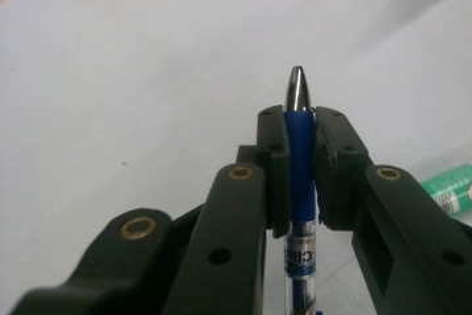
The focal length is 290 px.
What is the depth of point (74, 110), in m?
0.189
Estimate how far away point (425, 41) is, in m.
0.210
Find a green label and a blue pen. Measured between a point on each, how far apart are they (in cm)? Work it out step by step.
Green label: pixel (459, 188), depth ≈ 15.3 cm
Blue pen: pixel (299, 115), depth ≈ 9.3 cm
Offset in the image plane ≈ 9.5 cm
Depth offset = 15.3 − 9.3 = 6.0 cm
Straight-line distance = √(offset in the image plane² + depth offset²) = √(9.5² + 6.0²) = 11.2 cm
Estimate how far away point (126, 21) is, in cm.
21.1
